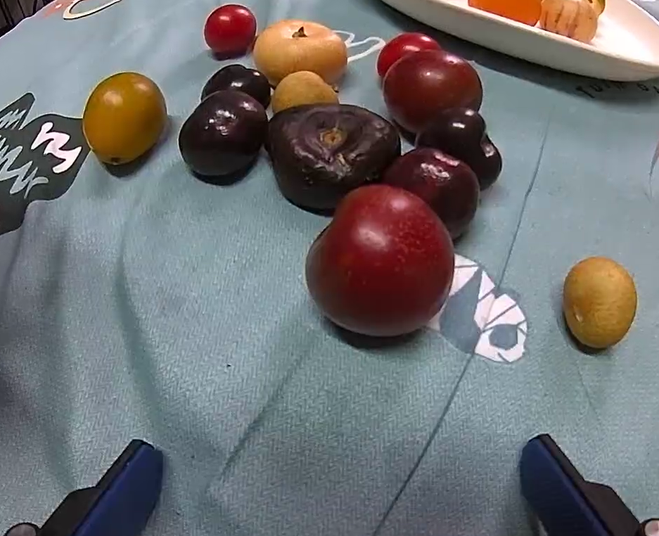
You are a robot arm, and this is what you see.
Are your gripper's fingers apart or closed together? They are apart, with a wide gap between them.
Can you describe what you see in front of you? A group of round fruit-like items in dark purple, red and tan is clustered on a teal patterned cloth, with a few more lying apart from the group. Part of a white plate holding orange and pale items shows at the top right. The two tips of my gripper are visible at the bottom corners.
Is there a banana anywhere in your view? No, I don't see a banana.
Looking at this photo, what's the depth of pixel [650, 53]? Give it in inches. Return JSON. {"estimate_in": 8.9}
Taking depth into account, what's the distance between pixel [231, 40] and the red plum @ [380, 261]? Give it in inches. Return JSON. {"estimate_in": 7.2}
